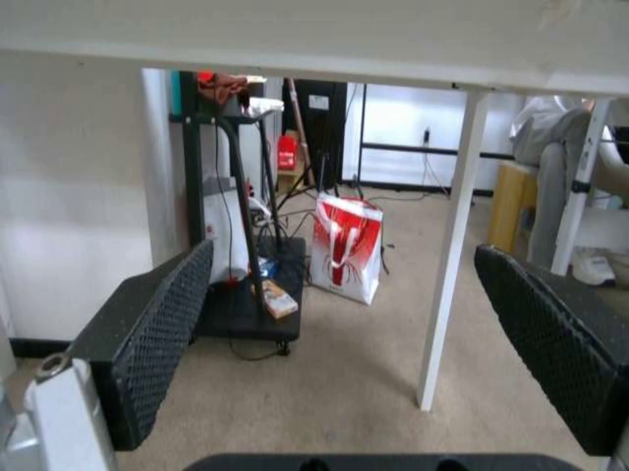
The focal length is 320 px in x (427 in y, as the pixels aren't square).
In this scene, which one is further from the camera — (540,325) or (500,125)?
(500,125)

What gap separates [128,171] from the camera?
0.836 meters

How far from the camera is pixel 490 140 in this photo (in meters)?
2.915

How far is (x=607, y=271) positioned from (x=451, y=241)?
1.054 meters

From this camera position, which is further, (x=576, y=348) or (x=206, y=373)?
(x=206, y=373)

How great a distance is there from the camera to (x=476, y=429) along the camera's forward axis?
2.884 ft

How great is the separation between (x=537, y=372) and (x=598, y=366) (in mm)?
23

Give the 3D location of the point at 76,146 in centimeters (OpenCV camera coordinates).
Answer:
(-62.3, -17.7, 81.4)

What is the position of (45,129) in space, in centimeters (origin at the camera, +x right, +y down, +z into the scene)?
(-69.4, -20.6, 80.1)

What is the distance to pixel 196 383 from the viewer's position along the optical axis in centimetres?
94.5

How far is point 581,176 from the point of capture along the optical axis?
1.159 m

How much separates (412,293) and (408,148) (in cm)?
143.4

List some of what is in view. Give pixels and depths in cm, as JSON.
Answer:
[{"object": "red-and-white printed bag", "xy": [347, 255], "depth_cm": 132.7}, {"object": "black cart", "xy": [229, 316], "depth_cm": 109.1}]

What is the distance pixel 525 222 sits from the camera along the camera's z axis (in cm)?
182.2

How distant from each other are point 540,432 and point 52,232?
1419mm

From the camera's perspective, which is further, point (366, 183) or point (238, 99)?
point (366, 183)

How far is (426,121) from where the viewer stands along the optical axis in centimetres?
287.8

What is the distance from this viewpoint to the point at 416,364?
1.091 meters
